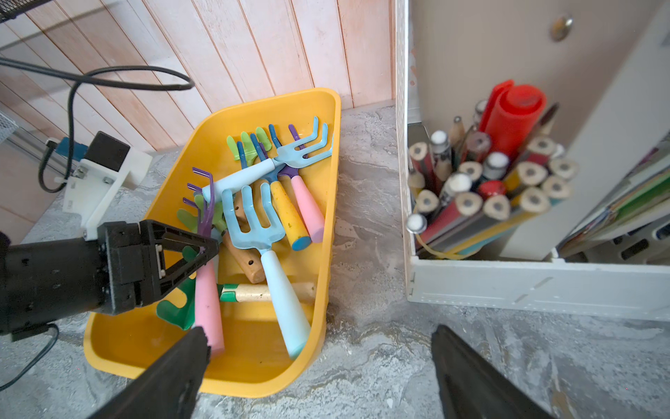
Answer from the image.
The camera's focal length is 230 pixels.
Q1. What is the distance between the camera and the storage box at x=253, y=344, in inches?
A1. About 9.8 inches

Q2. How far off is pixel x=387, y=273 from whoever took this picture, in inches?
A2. About 10.0 inches

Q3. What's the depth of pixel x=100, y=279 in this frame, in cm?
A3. About 18.2 centimeters

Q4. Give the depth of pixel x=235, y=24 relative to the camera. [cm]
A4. About 36.4 centimeters

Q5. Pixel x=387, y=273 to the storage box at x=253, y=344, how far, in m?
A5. About 0.160 meters

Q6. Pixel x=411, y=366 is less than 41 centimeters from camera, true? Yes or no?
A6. Yes

